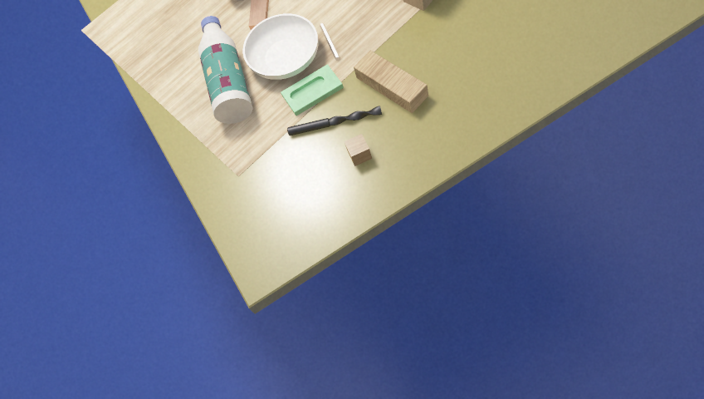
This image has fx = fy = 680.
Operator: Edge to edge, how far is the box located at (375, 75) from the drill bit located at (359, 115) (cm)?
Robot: 2
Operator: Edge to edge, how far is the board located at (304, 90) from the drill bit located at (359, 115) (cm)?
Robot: 2
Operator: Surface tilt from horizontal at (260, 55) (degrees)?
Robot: 27
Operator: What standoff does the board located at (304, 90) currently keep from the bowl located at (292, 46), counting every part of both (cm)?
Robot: 1
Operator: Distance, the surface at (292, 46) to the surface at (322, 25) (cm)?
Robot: 6
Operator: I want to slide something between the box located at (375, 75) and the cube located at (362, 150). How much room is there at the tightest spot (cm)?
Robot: 8
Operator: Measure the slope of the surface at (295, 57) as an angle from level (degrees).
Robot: 0
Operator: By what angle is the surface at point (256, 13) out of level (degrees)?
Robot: 0
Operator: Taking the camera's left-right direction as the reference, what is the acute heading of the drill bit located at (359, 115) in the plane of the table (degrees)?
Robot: 9
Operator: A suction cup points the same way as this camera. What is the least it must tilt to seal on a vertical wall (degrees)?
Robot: 62
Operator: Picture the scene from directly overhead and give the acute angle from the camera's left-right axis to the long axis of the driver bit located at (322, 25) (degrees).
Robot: 69
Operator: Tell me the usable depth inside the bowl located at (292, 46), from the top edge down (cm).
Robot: 3
